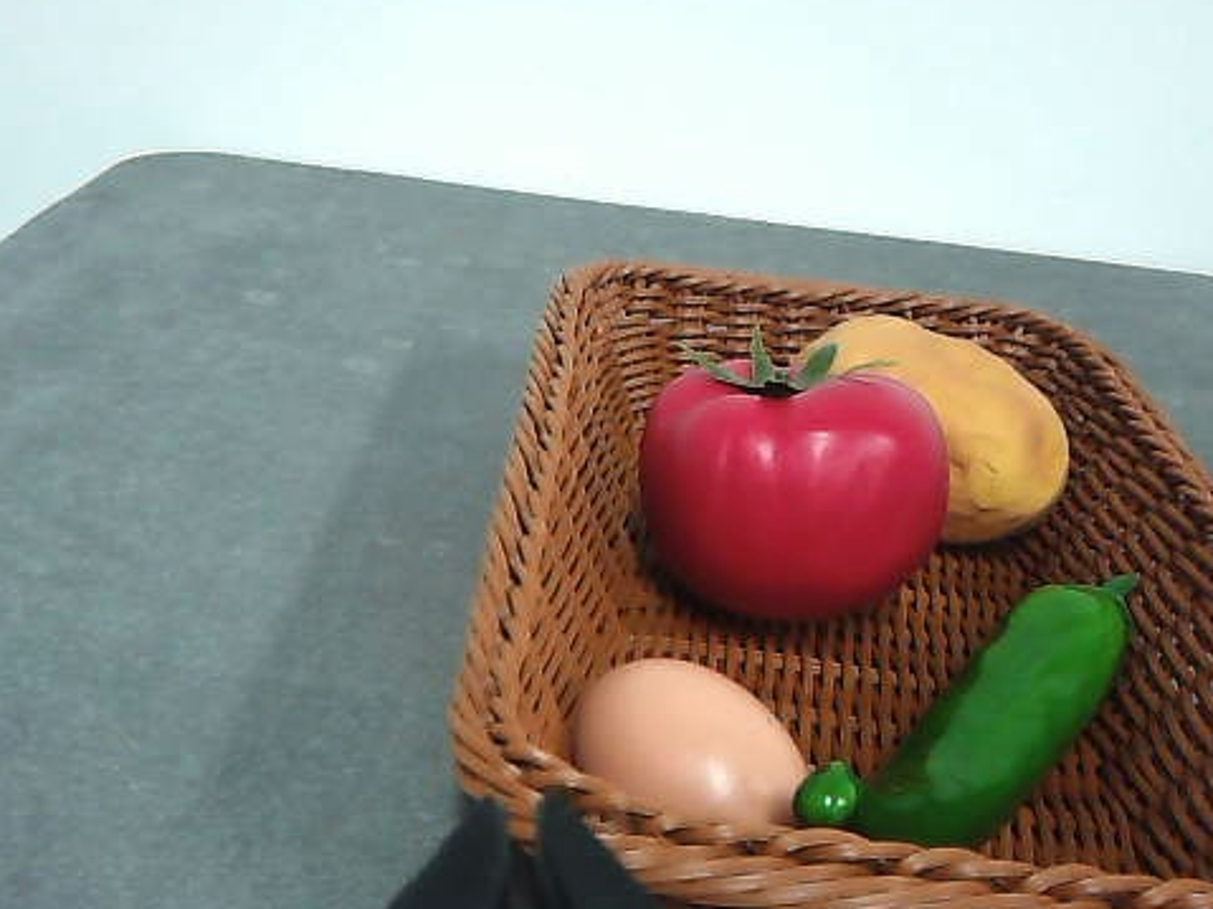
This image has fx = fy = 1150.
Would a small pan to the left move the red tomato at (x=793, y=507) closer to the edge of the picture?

yes

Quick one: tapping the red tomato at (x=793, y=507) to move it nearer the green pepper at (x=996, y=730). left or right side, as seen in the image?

left

